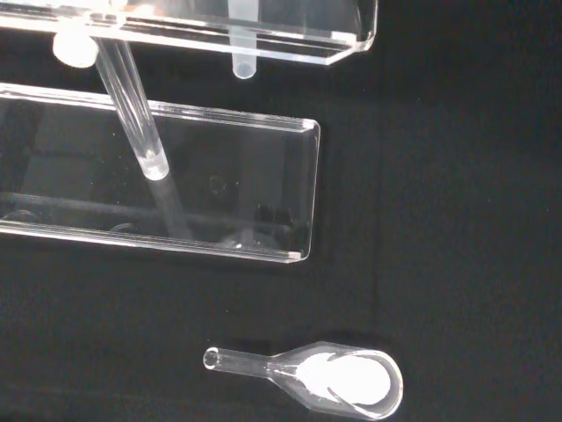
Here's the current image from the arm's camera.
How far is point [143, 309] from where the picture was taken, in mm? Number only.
306
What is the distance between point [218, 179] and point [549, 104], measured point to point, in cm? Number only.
23.3
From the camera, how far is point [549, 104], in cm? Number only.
37.3
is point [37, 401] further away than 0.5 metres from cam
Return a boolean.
false
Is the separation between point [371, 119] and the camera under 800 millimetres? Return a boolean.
true
